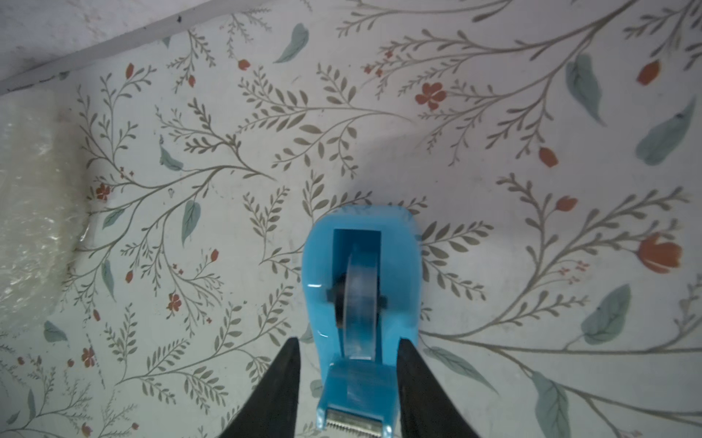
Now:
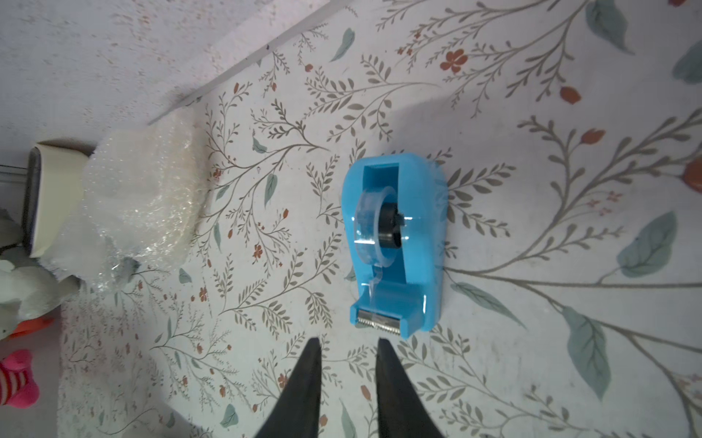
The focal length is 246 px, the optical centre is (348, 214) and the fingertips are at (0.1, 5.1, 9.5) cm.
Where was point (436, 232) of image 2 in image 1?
[418, 304]
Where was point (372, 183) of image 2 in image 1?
[342, 245]
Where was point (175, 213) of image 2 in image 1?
[27, 254]
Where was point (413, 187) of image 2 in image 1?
[398, 261]
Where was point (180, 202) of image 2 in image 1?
[36, 238]
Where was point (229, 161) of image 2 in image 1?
[123, 176]
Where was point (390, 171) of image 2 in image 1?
[366, 233]
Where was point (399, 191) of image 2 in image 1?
[381, 266]
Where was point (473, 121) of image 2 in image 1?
[450, 170]
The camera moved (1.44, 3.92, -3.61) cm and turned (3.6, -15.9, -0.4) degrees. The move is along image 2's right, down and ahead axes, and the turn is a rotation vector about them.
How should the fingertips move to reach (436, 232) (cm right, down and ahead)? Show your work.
Same point in image 1: (418, 304)
Lens distortion: small
Without the rotation = (418, 304) rotated by (-3.6, 15.9, 0.4) degrees = (503, 336)
Shift in y = 336 - 232 = 104 px
Pixels from centre = 336 - 214 = 122 px
Depth = (focal length * move down - pixels from centre * move ahead) / shift = (246 * 3.92 - 122 * (-3.61)) / 104 = (964.32 - (-440.42)) / 104 = 1404.74 / 104 = 13.5 cm
Right of the camera = (x - centre x) * depth / focal length = (436 - 348) * 13.5 / 246 = 4.8 cm
Down from the camera = (y - centre y) * depth / focal length = (232 - 214) * 13.5 / 246 = 1.0 cm
Offset = (right, down, depth) - fingertips = (4.8, 1.0, 13.5) - (0.1, 5.1, 9.5) = (4.7, -4.1, 4.0) cm
Between the fingers? no
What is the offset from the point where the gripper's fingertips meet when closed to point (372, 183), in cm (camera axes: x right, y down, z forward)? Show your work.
Same point in image 1: (342, 245)
Lens distortion: small
Without the rotation = (342, 245) rotated by (-3.6, 15.9, 0.4) degrees = (412, 262)
Shift in y = 262 - 183 = 79 px
Pixels from centre = 262 - 214 = 48 px
Depth = (focal length * move down - pixels from centre * move ahead) / shift = (246 * 3.92 - 48 * (-3.61)) / 79 = (964.32 - (-173.28)) / 79 = 1137.6 / 79 = 14.4 cm
Right of the camera = (x - centre x) * depth / focal length = (372 - 348) * 14.4 / 246 = 1.4 cm
Down from the camera = (y - centre y) * depth / focal length = (183 - 214) * 14.4 / 246 = -1.8 cm
Offset = (right, down, depth) - fingertips = (1.4, -1.8, 14.4) - (0.1, 5.1, 9.5) = (1.3, -6.9, 4.9) cm
Between the fingers? no
